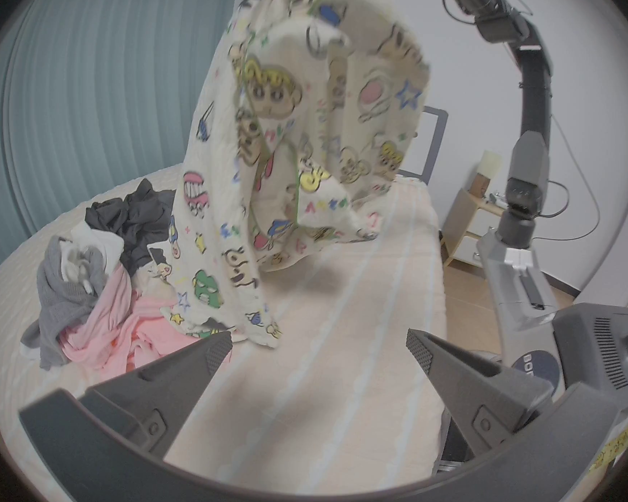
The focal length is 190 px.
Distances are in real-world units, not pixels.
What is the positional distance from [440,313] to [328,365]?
0.237 m

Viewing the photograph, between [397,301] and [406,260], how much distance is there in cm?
13.4

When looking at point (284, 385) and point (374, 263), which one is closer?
point (284, 385)

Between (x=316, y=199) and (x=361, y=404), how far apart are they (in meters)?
0.242

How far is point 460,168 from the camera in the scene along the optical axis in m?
0.913

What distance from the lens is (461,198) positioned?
955 millimetres

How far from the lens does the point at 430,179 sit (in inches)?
40.52

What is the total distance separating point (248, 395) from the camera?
0.624ft

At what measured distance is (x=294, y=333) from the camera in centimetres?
26.5

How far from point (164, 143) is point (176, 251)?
1.468 m

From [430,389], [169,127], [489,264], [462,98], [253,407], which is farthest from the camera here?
[169,127]

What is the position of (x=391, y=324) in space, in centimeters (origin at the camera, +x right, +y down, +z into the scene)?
(12.6, 12.2, 28.3)

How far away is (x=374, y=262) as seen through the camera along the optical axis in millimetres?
401

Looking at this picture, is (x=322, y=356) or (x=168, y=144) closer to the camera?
(x=322, y=356)

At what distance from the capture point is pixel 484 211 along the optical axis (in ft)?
2.524

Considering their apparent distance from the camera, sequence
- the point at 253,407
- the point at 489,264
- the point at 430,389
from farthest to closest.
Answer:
the point at 489,264, the point at 430,389, the point at 253,407

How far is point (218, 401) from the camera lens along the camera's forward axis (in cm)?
17.7

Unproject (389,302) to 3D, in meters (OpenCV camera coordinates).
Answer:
(0.137, 0.094, 0.320)

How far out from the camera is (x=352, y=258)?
406mm

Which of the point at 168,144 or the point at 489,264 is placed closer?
the point at 489,264

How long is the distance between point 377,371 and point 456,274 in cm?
122.6

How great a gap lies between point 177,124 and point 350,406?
178.6 centimetres

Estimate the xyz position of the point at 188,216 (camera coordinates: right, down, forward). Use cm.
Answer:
(-12.5, -3.3, 16.4)
